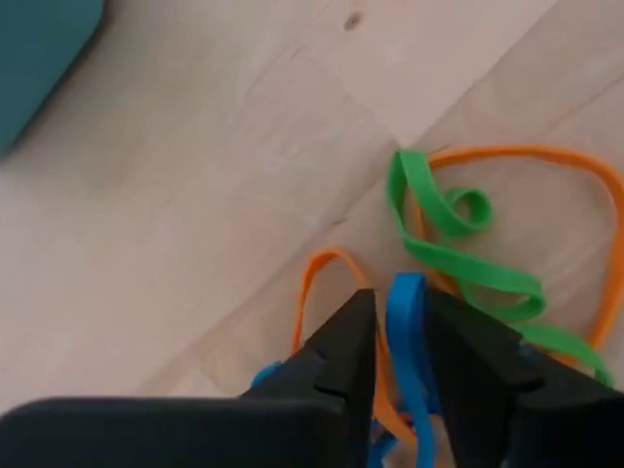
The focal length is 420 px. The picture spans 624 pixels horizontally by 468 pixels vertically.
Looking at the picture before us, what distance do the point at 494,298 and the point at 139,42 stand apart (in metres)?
0.13

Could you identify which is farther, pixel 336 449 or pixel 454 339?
pixel 454 339

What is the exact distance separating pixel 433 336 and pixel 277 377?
0.04 metres

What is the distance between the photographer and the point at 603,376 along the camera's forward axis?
0.10 m

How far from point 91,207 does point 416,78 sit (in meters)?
0.11

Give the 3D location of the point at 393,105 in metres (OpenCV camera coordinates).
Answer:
(0.023, -0.036, 0.116)

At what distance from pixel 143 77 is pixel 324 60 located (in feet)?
0.18

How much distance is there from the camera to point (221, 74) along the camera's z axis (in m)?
0.13

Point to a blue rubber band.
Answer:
[408,350]

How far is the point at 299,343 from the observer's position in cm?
12.5

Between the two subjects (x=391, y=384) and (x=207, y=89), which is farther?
(x=207, y=89)

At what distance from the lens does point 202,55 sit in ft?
0.42

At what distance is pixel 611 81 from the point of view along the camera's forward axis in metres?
0.10

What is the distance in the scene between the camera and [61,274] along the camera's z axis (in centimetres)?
14.3

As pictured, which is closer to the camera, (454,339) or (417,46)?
(454,339)

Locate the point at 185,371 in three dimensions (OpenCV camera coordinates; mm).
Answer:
(-39, 42, 134)

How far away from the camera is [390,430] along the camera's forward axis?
0.11 m

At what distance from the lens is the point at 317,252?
0.12m
